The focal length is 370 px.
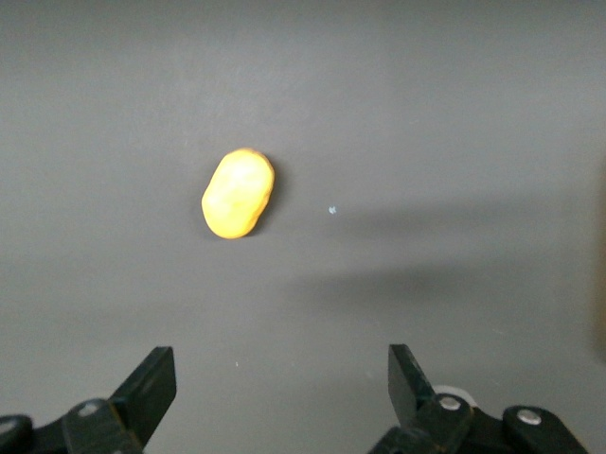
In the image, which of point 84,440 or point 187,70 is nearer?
point 84,440

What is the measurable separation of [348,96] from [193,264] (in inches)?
9.89

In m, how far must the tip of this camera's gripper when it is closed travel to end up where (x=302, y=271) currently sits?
0.253

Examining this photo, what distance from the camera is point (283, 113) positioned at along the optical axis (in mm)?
381

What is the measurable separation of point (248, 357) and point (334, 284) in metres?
0.139

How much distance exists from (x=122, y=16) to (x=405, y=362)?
417 millimetres

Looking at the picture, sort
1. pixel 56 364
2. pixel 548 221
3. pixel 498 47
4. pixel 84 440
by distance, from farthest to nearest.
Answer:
pixel 56 364, pixel 548 221, pixel 498 47, pixel 84 440

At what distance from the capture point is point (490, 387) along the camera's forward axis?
1.430 ft

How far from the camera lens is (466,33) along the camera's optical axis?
356mm

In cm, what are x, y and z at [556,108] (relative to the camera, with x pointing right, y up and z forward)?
(25.3, 12.4, 36.7)

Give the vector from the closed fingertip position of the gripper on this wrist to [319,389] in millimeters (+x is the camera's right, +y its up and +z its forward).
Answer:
(27, -131, 283)

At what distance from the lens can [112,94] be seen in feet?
1.259

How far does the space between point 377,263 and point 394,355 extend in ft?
0.895

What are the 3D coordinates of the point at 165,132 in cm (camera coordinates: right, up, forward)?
(-15.0, 10.5, 39.0)

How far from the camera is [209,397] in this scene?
0.456 m

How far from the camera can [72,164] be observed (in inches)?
15.80

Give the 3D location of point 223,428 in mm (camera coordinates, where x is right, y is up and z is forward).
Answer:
(-105, -253, 465)

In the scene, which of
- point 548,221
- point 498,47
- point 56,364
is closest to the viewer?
point 498,47

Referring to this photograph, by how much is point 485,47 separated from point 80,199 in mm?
457

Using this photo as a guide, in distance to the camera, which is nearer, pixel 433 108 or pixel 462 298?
pixel 433 108

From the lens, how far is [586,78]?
36.0 centimetres

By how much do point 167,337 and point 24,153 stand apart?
26.0 cm

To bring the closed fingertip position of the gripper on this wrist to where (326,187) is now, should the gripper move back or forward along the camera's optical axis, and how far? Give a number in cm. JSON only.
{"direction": "forward", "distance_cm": 23.1}

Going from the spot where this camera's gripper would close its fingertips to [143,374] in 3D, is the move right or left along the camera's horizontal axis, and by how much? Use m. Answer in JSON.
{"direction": "left", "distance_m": 0.046}

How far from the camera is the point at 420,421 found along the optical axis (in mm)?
98

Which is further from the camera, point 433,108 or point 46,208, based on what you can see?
point 46,208

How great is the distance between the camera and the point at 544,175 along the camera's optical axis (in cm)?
38.1
